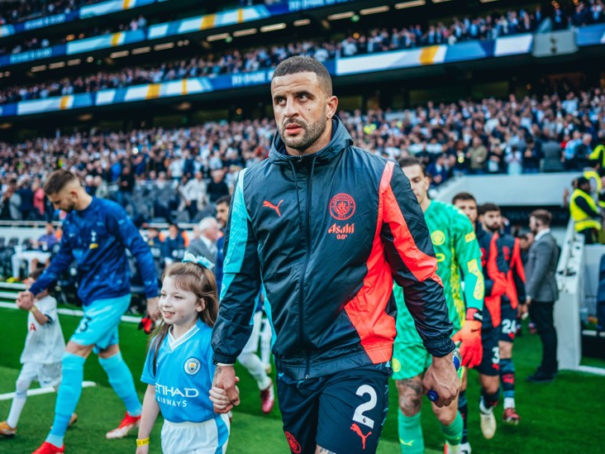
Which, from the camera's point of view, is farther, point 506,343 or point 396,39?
point 396,39

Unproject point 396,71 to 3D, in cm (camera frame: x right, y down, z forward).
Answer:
(496, -819, 2684)

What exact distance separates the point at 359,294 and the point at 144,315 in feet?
32.8

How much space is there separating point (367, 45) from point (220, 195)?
15.2 meters

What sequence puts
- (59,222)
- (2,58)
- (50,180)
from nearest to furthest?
(50,180) → (59,222) → (2,58)

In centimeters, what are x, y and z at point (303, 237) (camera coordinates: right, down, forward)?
(1, 5, 223)

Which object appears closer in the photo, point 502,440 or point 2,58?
point 502,440

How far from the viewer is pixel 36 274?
5592mm

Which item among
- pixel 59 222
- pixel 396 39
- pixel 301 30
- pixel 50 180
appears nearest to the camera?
pixel 50 180

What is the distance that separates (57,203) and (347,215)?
3.34m

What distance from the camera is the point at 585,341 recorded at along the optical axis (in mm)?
7696

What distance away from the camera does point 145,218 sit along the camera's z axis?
17869mm

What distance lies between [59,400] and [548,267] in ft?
19.0

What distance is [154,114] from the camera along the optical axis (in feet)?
125

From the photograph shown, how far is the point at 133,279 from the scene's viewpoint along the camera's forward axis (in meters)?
11.9

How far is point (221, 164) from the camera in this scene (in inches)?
829

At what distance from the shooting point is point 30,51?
132 feet

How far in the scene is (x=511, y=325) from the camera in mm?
5440

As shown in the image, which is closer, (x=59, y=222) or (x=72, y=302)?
(x=72, y=302)

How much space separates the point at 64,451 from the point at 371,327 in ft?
11.6

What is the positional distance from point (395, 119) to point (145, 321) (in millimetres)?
21227

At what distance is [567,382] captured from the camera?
21.5 ft

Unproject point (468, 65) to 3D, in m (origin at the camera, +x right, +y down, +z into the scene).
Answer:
(8.42, -8.18, 25.63)
